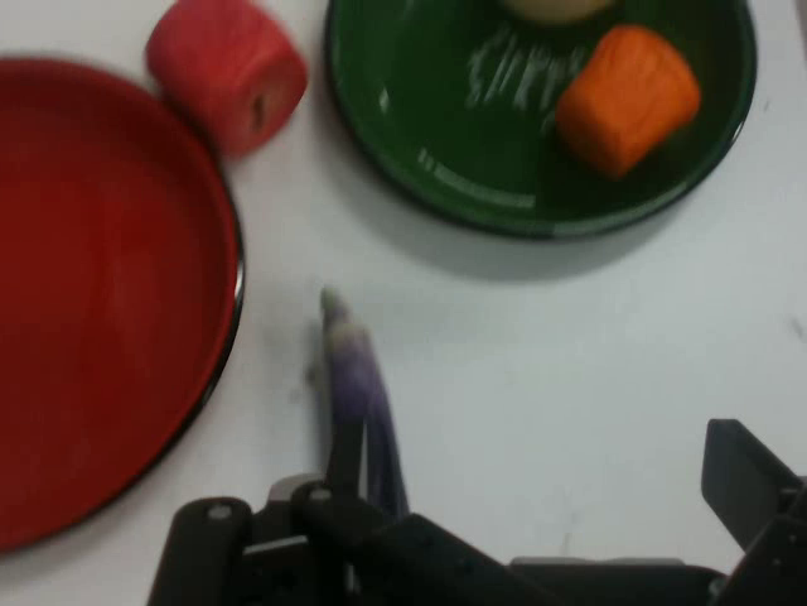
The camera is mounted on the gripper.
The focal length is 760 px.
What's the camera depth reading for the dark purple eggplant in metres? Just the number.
0.351

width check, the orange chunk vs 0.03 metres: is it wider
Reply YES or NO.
YES

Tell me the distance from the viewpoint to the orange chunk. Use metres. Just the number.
0.365

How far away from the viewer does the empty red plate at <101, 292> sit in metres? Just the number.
0.395

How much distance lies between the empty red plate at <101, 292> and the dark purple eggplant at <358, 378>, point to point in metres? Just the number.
0.147

